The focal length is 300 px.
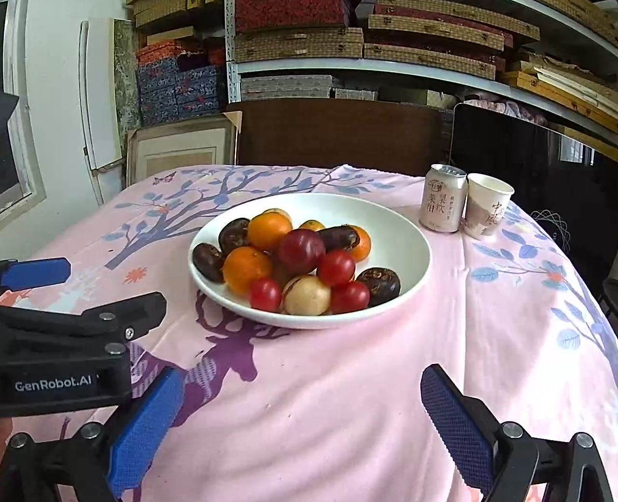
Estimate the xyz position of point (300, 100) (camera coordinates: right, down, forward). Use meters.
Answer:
(-0.033, -0.619, 1.110)

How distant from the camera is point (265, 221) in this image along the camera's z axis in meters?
0.268

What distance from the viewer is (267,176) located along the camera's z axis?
59.3cm

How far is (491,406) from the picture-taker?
0.550 ft

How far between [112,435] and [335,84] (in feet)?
4.368

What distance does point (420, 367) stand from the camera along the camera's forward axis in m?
0.209

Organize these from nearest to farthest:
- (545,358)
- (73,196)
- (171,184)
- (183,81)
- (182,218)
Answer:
(545,358)
(182,218)
(171,184)
(73,196)
(183,81)

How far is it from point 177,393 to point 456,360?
210mm

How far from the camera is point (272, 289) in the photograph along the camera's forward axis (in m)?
0.236

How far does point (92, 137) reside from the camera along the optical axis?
1109 mm

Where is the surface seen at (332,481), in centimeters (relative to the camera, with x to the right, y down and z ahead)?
(1.5, 13.4, 13.6)

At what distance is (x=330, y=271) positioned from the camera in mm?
234

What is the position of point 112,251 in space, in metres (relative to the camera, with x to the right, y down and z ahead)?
(-0.283, -0.007, 0.362)

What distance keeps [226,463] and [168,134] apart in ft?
4.709

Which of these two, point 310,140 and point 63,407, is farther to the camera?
point 310,140

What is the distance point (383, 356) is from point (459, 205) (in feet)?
0.882

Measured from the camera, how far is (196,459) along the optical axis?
0.475 feet

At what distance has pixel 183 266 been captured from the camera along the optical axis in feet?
1.074

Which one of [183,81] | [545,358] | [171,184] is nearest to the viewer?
[545,358]

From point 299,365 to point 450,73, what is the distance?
1.199 meters

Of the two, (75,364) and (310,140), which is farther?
(310,140)

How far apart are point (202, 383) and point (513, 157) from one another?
1.177 metres

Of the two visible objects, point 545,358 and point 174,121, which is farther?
point 174,121
